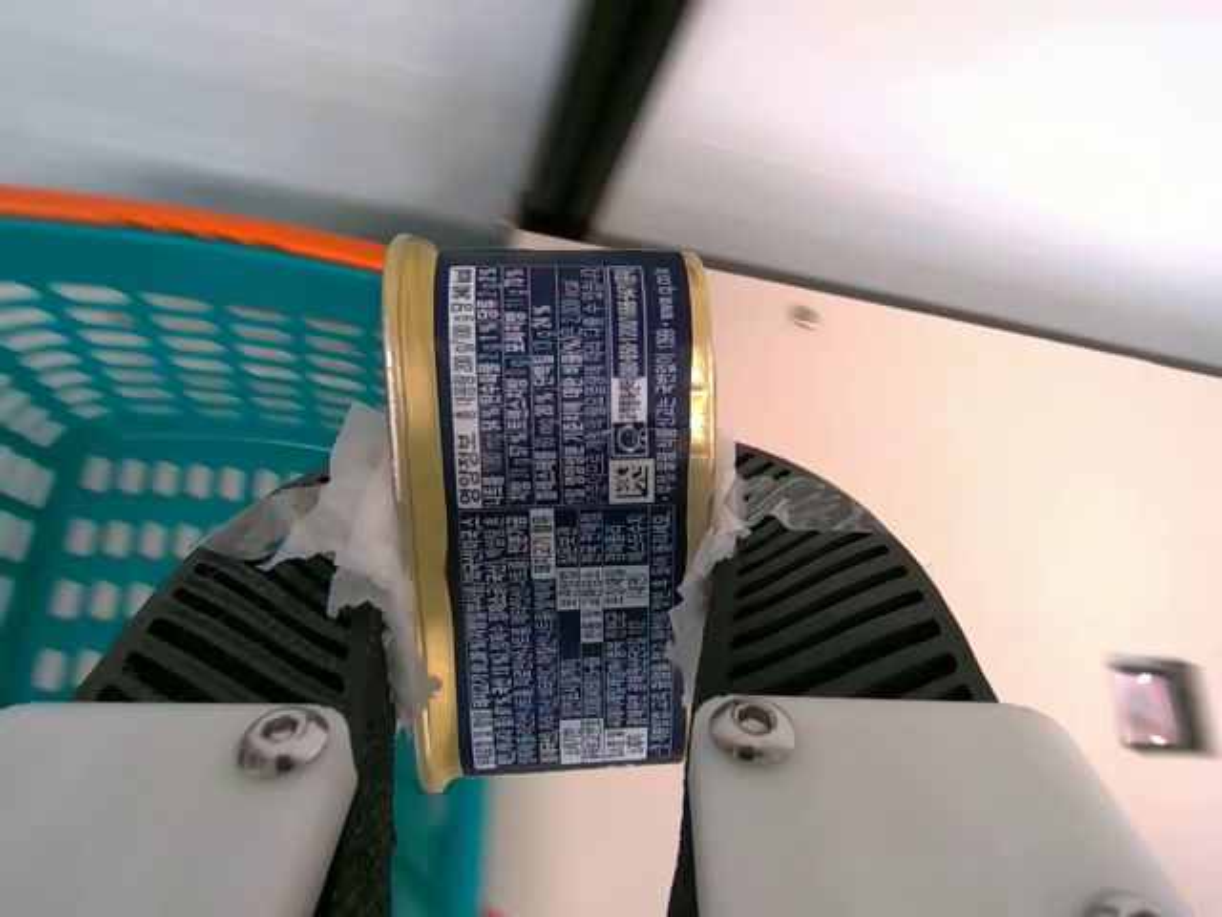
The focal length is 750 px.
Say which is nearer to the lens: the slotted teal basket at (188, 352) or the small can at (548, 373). small can
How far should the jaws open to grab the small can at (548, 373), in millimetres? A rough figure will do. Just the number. 44
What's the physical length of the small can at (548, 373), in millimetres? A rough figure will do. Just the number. 79
